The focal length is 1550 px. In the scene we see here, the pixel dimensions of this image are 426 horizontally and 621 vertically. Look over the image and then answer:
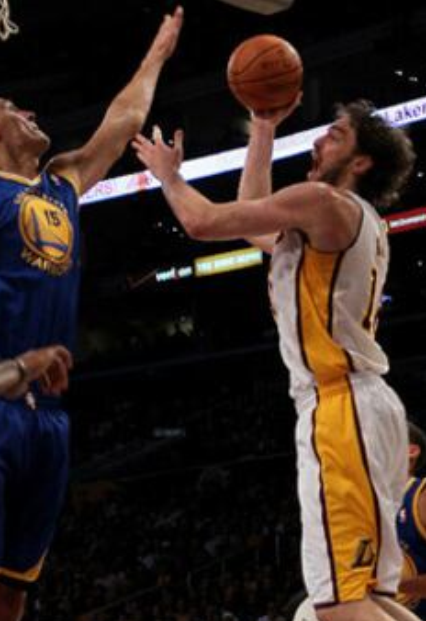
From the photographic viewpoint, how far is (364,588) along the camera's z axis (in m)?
4.76

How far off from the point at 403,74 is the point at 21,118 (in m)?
23.6

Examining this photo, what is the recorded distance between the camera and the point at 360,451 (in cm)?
488

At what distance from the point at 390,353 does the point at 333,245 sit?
912 inches

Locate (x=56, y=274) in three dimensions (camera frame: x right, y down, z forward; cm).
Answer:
(-52, -12, 512)

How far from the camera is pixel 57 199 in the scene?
210 inches

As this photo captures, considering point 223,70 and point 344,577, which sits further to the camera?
point 223,70

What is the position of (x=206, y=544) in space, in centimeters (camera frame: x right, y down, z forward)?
(-11, 386, 2542)

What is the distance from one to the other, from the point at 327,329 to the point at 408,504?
1517 mm

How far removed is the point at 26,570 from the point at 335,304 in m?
1.33

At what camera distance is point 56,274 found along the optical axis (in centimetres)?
512

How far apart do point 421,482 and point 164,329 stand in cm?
2929

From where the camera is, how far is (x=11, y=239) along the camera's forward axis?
16.5ft

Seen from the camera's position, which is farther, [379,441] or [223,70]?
[223,70]

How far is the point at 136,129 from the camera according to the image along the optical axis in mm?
5801

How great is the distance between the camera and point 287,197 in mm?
4961

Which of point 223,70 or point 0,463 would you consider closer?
point 0,463

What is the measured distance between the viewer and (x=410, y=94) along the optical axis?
87.1 feet

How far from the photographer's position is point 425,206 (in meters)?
26.4

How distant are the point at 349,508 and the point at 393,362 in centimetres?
2317

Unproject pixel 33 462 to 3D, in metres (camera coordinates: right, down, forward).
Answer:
(-0.57, 0.48, 4.95)
